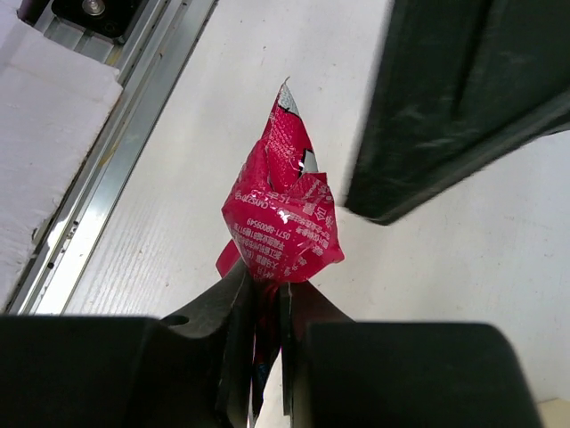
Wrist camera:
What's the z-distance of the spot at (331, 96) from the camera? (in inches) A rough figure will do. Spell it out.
fifteen inches
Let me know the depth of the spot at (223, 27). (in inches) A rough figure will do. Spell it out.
fourteen inches
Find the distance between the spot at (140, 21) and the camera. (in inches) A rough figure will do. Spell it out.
fourteen inches
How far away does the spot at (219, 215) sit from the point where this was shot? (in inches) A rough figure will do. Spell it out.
thirteen inches
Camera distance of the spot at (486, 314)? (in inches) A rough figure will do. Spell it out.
fourteen inches
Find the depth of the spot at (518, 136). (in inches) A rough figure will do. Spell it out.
three inches
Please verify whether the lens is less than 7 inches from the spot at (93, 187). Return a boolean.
false
